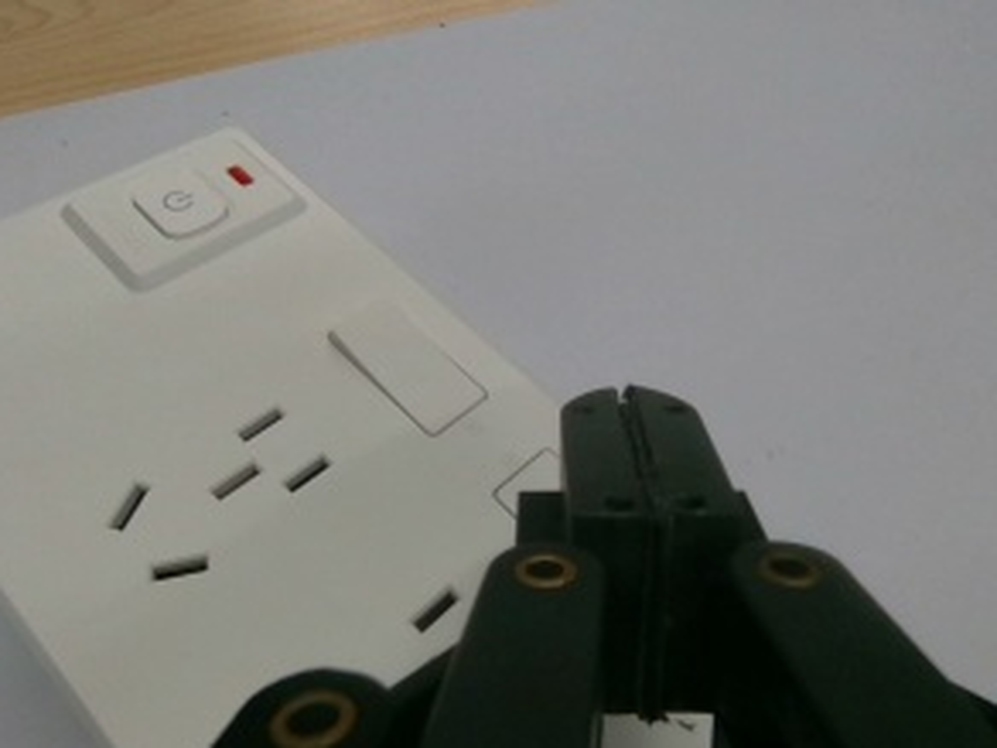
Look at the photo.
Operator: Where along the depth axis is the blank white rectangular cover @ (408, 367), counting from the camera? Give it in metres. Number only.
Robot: 0.135
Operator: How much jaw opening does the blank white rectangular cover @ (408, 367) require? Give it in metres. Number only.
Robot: 0.014
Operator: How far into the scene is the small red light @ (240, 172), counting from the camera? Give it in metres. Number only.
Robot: 0.155
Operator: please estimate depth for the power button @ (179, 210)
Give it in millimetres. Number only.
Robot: 146
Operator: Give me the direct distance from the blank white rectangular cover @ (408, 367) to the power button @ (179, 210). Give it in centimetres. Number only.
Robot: 5.8
